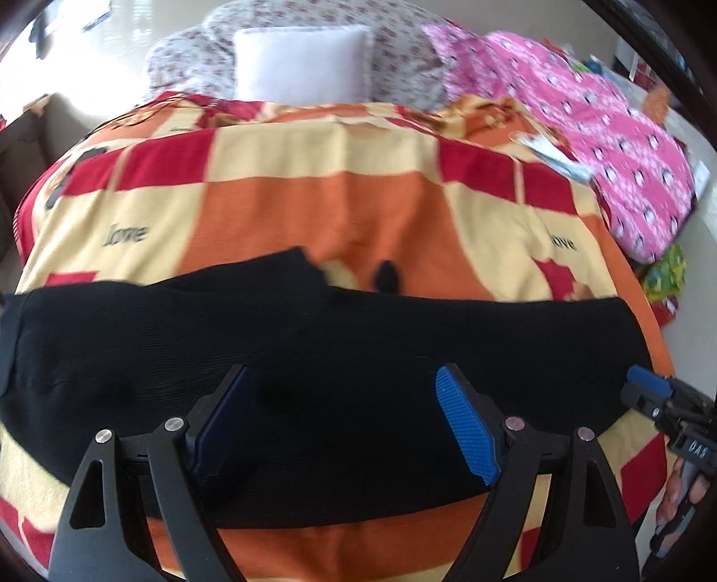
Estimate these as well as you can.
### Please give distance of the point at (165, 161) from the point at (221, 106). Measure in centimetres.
47.9 cm

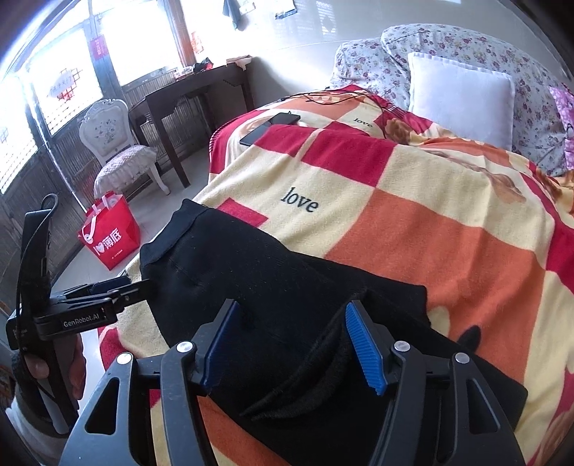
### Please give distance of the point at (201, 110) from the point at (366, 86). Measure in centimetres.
203.6 cm

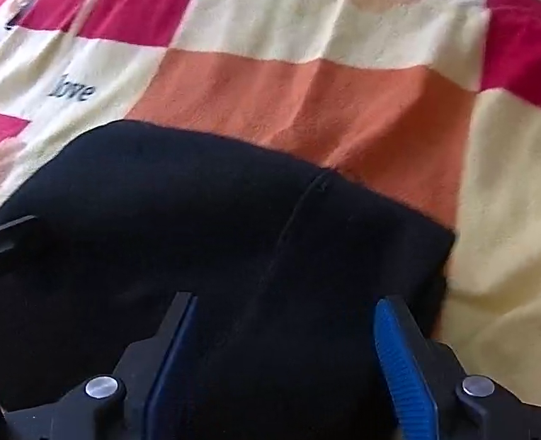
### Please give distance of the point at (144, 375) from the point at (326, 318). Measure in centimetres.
7.2 cm

